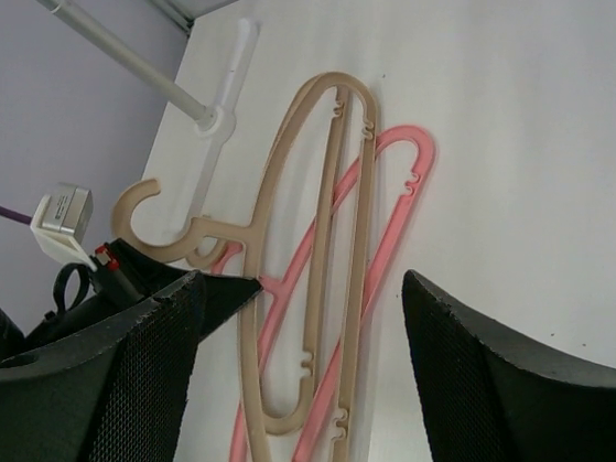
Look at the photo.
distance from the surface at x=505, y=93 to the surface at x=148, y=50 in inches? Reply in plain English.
It's about 26 inches.
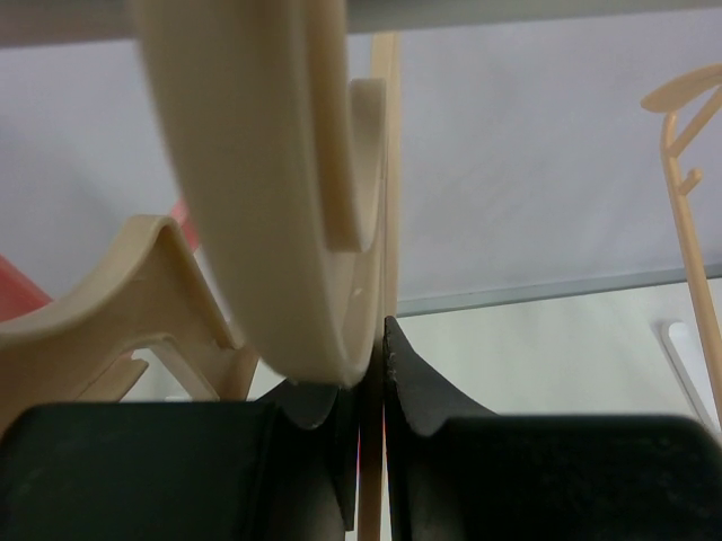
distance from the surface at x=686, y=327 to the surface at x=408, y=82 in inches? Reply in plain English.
It's about 22 inches.
